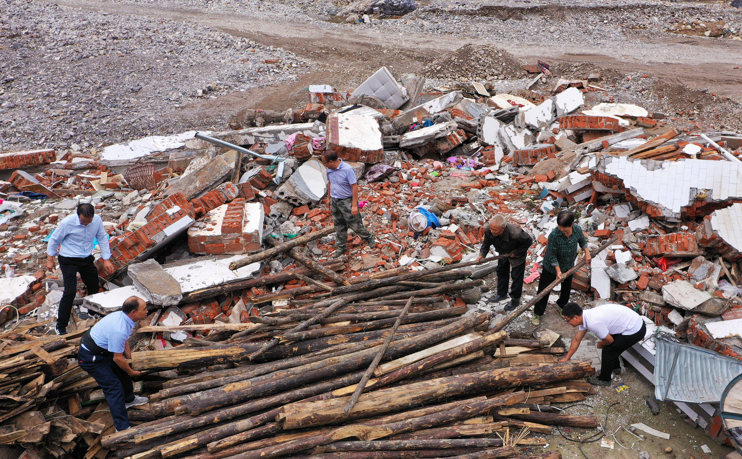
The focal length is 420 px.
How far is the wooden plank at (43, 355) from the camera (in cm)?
459.8
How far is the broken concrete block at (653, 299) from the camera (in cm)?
557.4
